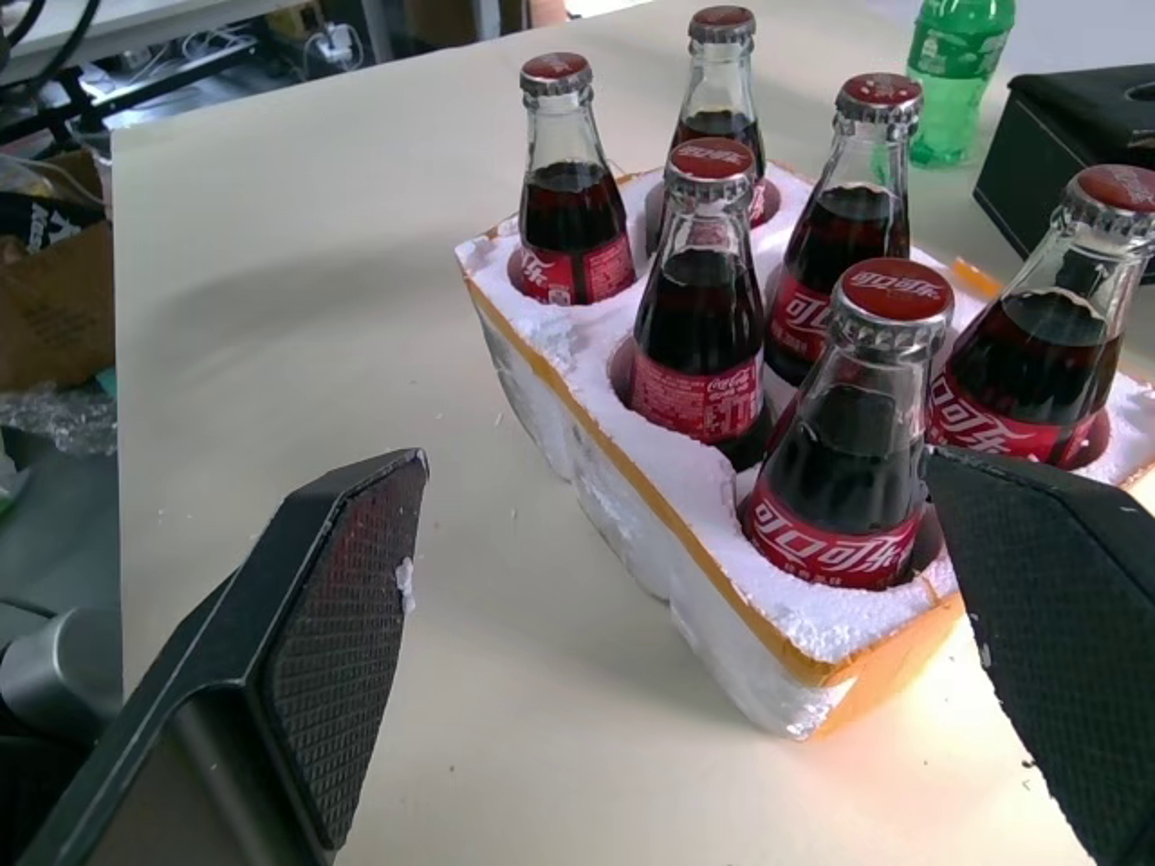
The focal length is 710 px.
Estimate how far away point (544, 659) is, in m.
0.298
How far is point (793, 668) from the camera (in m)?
0.206
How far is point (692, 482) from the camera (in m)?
0.236
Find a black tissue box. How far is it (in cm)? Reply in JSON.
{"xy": [1085, 118], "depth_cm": 40.4}
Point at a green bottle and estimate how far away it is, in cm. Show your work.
Pixel: (960, 73)
Edges: (907, 71), (986, 87)
Apparent span = sqrt((986 - 907)^2 + (87 - 71)^2) = 81 px
Actual span: about 5.6 cm
Depth = focal length * actual span / apparent span = 710 * 5.6 / 81 = 49.1 cm
